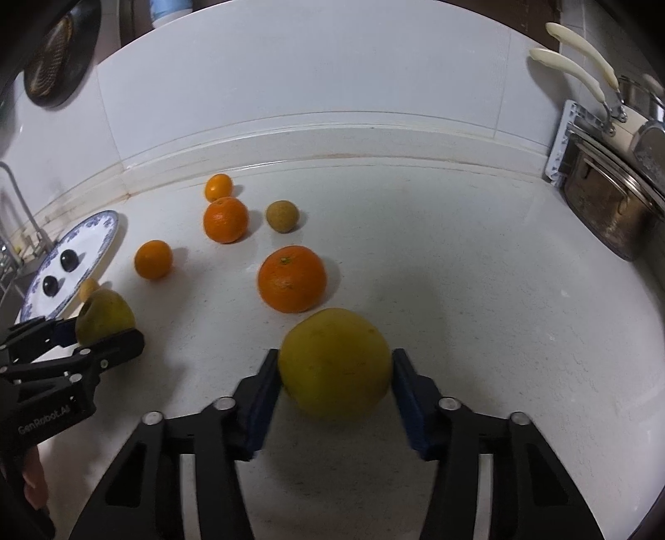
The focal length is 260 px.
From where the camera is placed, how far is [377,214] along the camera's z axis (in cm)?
22.6

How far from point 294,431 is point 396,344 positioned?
7.5 centimetres

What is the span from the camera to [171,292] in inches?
6.71

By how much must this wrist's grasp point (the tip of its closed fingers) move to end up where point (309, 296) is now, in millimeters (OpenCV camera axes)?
(-16, -30, 14)

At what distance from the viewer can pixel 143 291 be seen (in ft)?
0.561

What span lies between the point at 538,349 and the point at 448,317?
7.6cm

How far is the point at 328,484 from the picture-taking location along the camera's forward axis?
0.311ft

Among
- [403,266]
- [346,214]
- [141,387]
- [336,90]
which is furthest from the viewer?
[336,90]

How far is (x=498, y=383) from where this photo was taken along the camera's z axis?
123 millimetres

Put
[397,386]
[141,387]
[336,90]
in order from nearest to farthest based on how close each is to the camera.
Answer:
[397,386] → [141,387] → [336,90]

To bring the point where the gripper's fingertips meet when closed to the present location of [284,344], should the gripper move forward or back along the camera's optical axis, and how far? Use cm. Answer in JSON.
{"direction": "back", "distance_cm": 2.2}

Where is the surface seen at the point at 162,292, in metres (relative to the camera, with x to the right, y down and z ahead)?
(-0.139, 0.005, 0.171)

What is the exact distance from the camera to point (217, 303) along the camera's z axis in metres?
0.164

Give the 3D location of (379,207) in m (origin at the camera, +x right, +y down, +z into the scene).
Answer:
(0.041, -0.074, 0.233)

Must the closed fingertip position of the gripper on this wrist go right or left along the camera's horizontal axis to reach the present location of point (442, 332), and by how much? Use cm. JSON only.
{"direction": "right", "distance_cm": 6.5}

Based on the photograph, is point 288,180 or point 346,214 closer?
point 346,214

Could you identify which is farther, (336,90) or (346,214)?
(336,90)

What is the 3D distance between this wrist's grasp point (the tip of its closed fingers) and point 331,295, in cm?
4.9

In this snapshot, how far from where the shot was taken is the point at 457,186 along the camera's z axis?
0.268m

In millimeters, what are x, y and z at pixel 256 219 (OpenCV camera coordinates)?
(-74, -61, 224)

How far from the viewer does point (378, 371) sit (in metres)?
0.095

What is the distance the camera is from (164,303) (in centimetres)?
16.4

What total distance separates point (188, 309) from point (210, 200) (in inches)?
5.21

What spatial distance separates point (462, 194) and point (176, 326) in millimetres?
305

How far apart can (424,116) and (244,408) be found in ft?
1.208

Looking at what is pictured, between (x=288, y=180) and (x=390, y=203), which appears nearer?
(x=390, y=203)

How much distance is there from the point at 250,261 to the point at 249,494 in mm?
158
